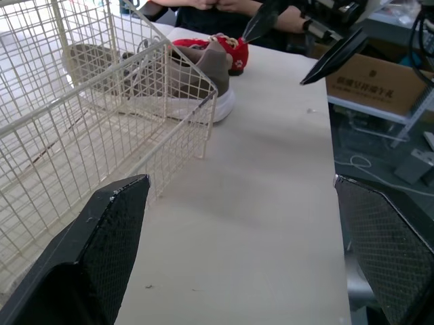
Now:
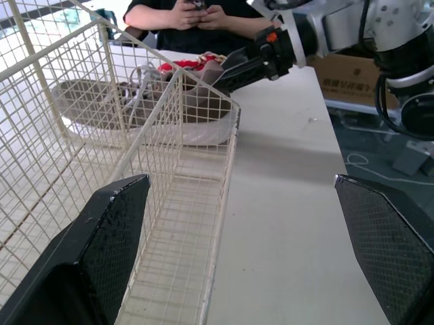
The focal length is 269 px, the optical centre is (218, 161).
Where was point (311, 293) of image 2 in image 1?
[277, 261]
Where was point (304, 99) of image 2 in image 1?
[307, 90]
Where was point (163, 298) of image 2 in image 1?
[145, 247]
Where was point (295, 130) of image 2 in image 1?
[292, 118]
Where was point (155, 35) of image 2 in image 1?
[175, 12]
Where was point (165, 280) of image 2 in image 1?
[149, 232]
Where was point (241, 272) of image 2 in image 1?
[218, 235]
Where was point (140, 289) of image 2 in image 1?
hidden
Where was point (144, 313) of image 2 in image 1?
hidden
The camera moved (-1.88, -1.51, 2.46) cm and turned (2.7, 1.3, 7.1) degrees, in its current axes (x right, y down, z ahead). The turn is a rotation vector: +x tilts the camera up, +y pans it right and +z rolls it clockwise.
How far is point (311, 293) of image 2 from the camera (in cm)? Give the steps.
Match in image 1: (277, 261)
Lens distortion: small
Corrected for the turn = (277, 261) rotated by (-2.7, -1.3, -7.1) degrees = (284, 267)
Disparity in x = 284 - 311 = -27 px
Pixels from centre = 284 - 218 = 66 px
Depth = (focal length · move right - pixels from centre · move ahead) / disparity = (269 · (-1.88) - 66 · 2.46) / (-27) = (-505.72 - 162.36) / (-27) = -668.08 / (-27) = 24.7 cm
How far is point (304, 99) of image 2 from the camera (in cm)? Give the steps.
Match in image 1: (307, 90)
Lens distortion: small
Corrected for the turn = (307, 90) rotated by (-2.7, -1.3, -7.1) degrees = (291, 94)
Disparity in x = 291 - 304 = -13 px
Pixels from centre = 291 - 218 = 73 px
Depth = (focal length · move right - pixels from centre · move ahead) / disparity = (269 · (-1.88) - 73 · 2.46) / (-13) = (-505.72 - 179.58) / (-13) = -685.3 / (-13) = 52.7 cm
